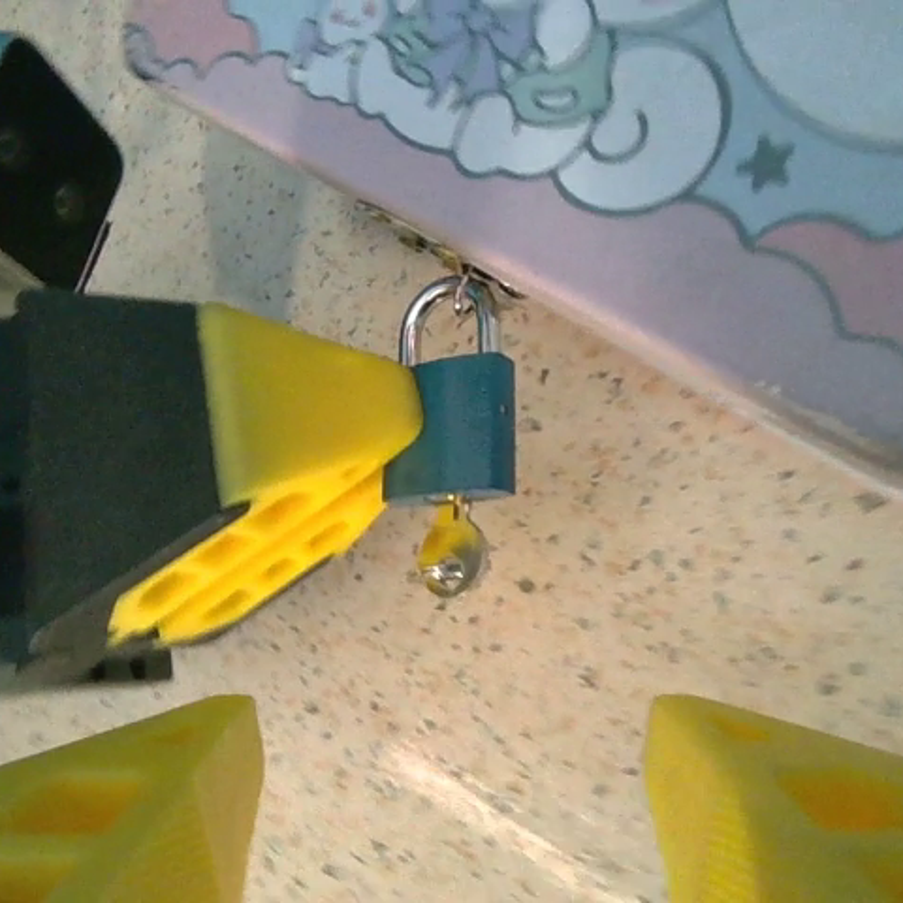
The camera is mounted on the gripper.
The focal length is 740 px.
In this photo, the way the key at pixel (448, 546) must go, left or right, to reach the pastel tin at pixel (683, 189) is right.
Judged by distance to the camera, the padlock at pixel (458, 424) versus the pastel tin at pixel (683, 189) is farther.
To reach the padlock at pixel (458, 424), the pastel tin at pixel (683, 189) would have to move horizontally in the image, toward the left.
